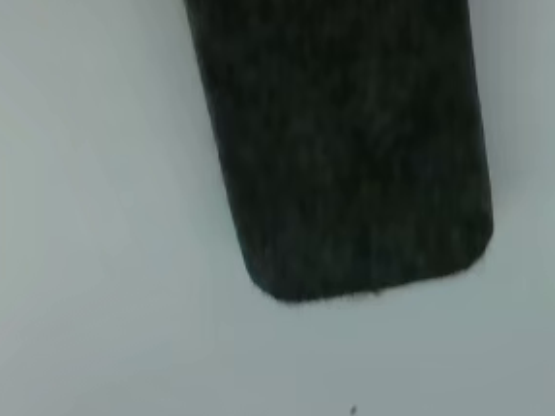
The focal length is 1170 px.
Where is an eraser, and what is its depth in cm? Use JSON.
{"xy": [323, 35], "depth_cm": 20.6}
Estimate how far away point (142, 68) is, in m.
0.224
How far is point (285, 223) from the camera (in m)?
0.222
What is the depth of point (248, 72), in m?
0.207
